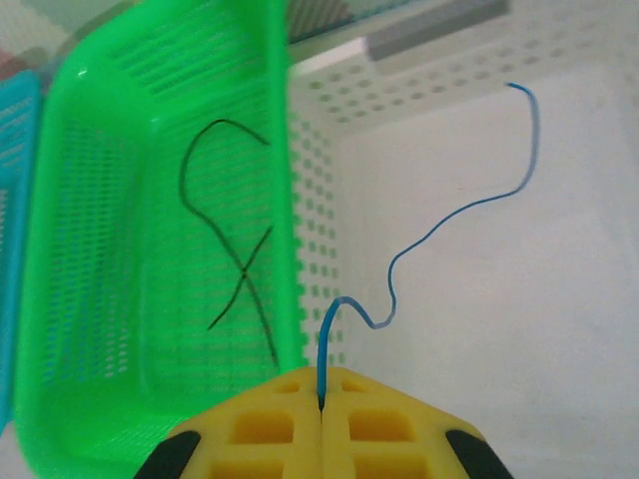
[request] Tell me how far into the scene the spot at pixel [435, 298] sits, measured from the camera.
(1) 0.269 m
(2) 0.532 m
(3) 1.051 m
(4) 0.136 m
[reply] 1
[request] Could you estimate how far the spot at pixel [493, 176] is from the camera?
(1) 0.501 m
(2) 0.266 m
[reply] 2
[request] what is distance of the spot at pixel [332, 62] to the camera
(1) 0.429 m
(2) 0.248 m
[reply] 2
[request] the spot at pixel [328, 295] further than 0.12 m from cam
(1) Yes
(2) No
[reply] 1
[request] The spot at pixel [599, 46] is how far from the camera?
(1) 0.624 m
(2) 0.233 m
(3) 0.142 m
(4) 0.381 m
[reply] 2
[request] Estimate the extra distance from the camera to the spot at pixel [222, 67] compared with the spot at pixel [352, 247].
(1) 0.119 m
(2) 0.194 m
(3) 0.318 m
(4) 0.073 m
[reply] 4
